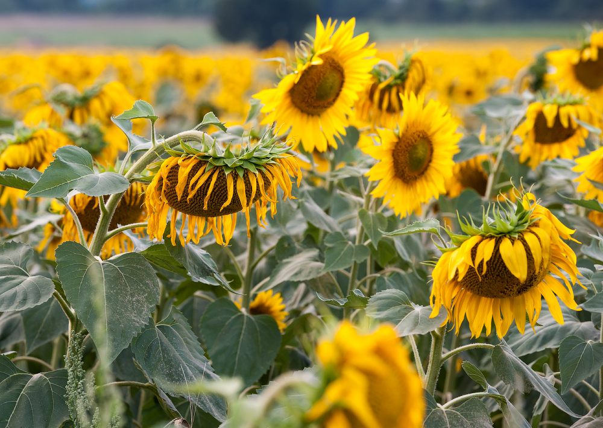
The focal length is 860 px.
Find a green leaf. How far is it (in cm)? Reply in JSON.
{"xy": [108, 294], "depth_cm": 118.1}
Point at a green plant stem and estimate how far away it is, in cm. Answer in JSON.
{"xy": [131, 174], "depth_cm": 123.3}
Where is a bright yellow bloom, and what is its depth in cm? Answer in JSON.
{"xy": [507, 272], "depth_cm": 116.6}
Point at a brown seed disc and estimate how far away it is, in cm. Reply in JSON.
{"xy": [202, 192], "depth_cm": 117.5}
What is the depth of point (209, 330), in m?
1.47
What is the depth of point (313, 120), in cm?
160.4
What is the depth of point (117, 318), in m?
1.16
